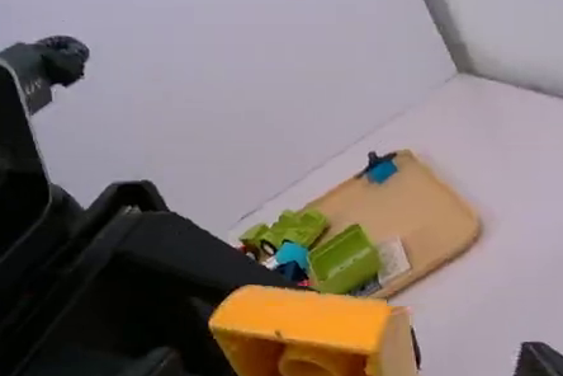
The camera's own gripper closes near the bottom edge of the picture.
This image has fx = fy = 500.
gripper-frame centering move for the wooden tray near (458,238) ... 10.5 centimeters right, 18.0 centimeters down
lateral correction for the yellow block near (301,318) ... 0.9 centimeters left
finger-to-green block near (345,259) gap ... 41.3 centimeters
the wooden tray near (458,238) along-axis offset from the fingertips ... 34.5 centimeters
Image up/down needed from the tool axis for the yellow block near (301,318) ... up
